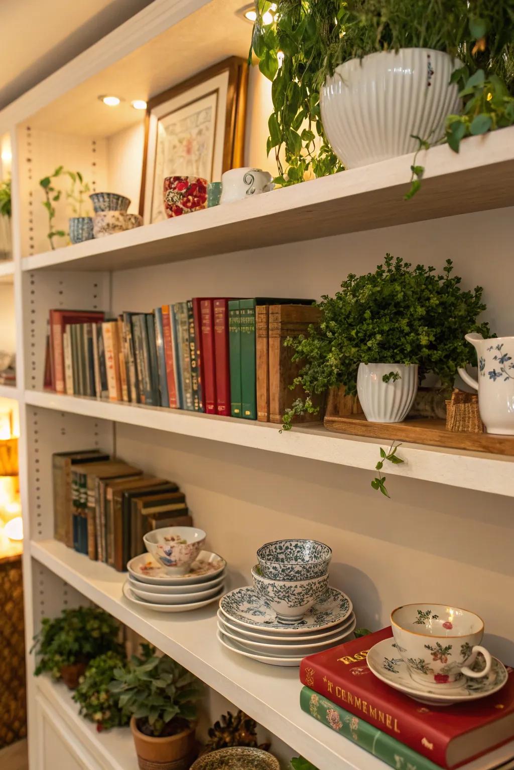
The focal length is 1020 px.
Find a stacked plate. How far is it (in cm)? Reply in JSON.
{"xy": [279, 637], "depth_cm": 130.8}
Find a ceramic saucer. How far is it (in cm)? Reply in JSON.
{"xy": [431, 695], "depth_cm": 110.1}
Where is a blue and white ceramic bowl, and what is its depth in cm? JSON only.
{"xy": [290, 594], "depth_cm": 131.0}
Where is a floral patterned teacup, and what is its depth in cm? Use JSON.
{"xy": [439, 643], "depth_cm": 111.3}
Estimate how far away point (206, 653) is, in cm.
138.7
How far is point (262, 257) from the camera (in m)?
1.570
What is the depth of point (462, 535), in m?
1.281
